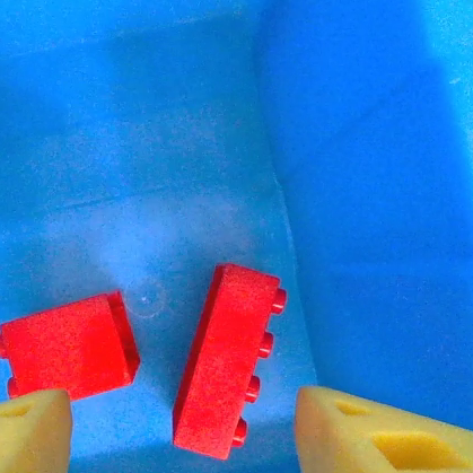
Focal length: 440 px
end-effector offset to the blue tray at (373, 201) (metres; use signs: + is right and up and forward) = 0.047, 0.035, 0.034
